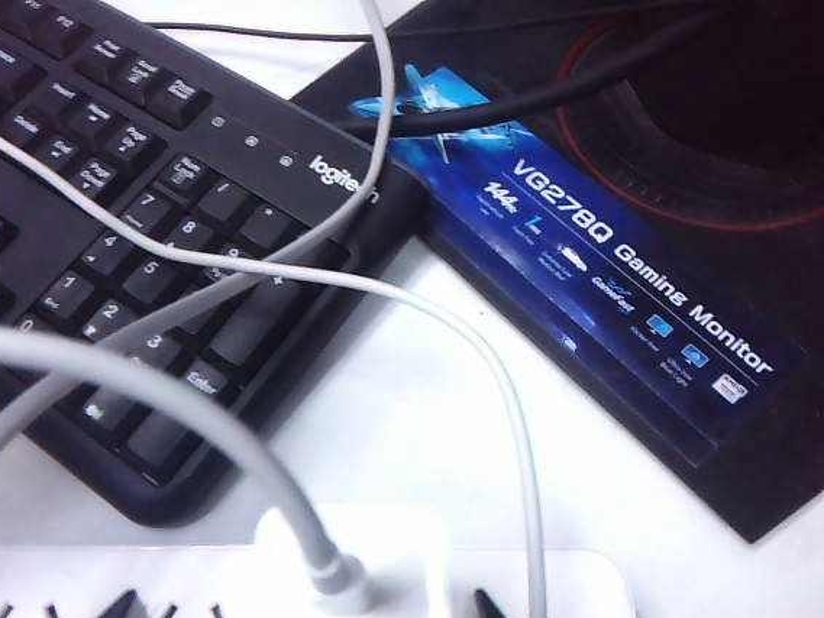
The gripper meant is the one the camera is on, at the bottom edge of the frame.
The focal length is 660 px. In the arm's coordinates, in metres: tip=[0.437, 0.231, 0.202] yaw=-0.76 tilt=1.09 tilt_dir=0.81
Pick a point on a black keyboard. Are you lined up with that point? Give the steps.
Black keyboard: pixel (204, 159)
Where the gripper would land if lowered vertically: (307, 602)
Error right in the image ≈ -0.055 m
Error up in the image ≈ 0.161 m
Image right, in the arm's axes = (cos(yaw), sin(yaw)) = (cos(-0.76), sin(-0.76)) = (0.725, -0.689)
Image up, in the arm's axes = (-sin(yaw), cos(yaw)) = (0.689, 0.725)
Move = error right × image right + error up × image up = -0.055 × (0.725, -0.689) + 0.161 × (0.689, 0.725) = (0.071, 0.155) m
Target = tip + move = (0.437, 0.231) + (0.071, 0.155) = (0.508, 0.386) m
Length of the move = √(0.071² + 0.155²) = 0.170 m
Lined up (within 0.02 m)? 0.170 ≥ 0.02, so no
